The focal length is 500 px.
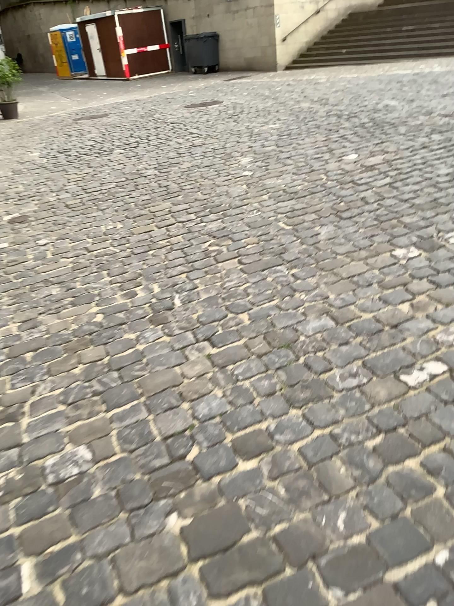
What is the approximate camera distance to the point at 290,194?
416cm

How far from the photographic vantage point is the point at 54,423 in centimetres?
204

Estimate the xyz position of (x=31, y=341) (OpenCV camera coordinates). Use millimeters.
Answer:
(-1020, 205, 2611)

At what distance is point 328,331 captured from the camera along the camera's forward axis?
235cm

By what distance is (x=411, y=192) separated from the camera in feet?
12.5

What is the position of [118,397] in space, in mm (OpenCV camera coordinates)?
(-462, 406, 2129)

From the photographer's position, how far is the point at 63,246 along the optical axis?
376 centimetres

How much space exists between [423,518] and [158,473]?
857 mm

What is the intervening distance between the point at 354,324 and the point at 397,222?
1268 millimetres

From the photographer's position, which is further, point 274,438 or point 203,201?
point 203,201

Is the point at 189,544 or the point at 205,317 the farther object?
the point at 205,317

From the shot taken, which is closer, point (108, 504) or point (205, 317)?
point (108, 504)

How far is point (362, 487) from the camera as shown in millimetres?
1591

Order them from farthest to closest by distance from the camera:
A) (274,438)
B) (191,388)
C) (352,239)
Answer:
(352,239) → (191,388) → (274,438)

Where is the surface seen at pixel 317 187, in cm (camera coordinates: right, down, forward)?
(75, -96, 423)

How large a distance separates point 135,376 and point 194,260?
115 cm

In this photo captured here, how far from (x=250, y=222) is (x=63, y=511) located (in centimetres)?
250

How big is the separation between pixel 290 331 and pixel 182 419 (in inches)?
28.0

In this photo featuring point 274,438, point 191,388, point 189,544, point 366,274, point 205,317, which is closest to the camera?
point 189,544

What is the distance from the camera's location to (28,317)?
9.29ft

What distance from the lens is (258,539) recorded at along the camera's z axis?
1.47 meters

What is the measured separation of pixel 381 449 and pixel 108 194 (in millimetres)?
3960

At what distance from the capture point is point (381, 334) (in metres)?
2.29
